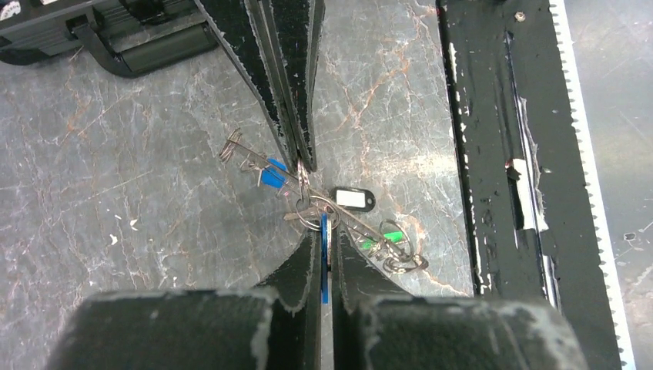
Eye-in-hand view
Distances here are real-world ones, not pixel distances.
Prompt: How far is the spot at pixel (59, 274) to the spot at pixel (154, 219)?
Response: About 10.6 cm.

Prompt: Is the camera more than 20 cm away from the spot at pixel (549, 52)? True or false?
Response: True.

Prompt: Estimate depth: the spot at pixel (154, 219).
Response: About 33.4 cm.

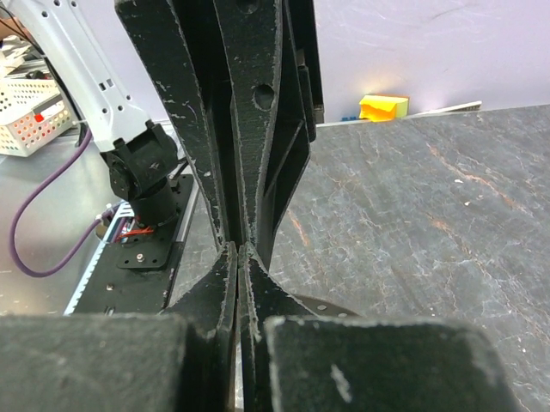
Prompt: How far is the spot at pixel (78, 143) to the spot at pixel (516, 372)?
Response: About 80.0 cm.

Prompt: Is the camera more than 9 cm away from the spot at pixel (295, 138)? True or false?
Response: True.

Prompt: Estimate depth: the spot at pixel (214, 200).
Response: About 15.2 cm.

